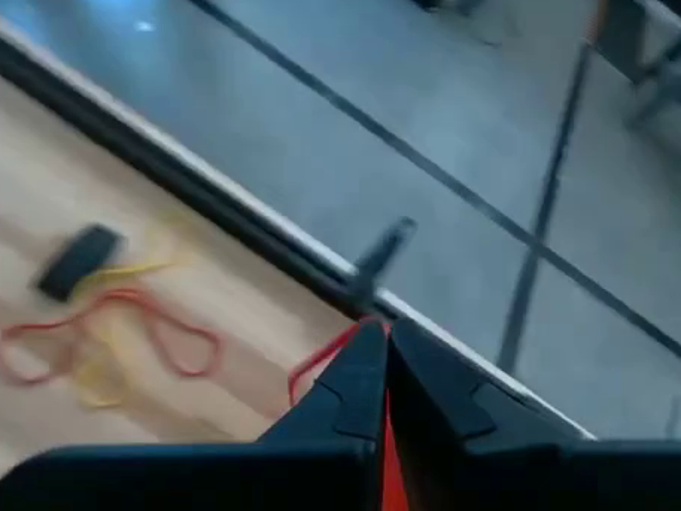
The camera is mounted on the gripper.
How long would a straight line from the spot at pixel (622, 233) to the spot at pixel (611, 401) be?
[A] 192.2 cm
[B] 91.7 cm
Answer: B
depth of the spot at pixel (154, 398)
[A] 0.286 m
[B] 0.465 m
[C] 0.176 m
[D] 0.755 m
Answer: A
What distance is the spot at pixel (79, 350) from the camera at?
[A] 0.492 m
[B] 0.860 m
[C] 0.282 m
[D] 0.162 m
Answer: C
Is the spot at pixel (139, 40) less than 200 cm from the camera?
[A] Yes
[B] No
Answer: A
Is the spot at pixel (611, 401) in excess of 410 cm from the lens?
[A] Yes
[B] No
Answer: B
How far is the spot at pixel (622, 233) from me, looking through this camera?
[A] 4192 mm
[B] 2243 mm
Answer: B
